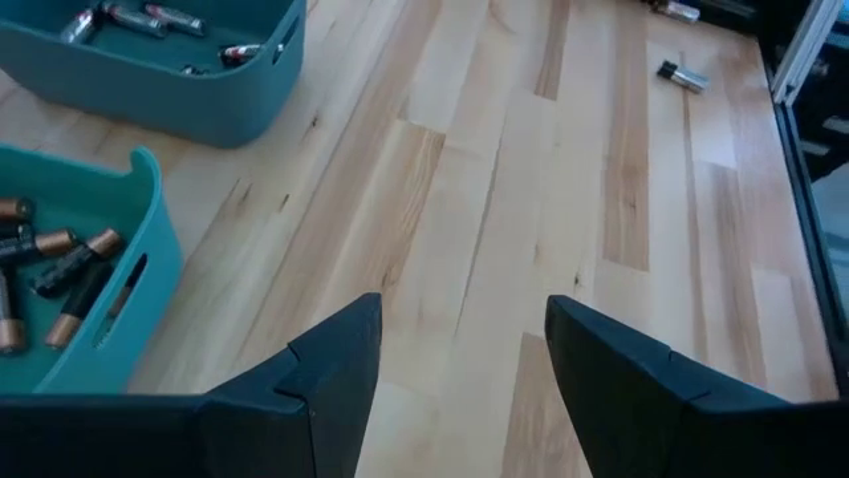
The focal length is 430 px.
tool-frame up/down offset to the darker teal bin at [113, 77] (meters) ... up: 0.062
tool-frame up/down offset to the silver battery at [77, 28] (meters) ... up: 0.099
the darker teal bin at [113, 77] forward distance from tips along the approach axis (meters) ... 0.176
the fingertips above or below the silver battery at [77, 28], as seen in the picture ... below
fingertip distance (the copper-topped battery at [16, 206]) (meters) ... 0.292
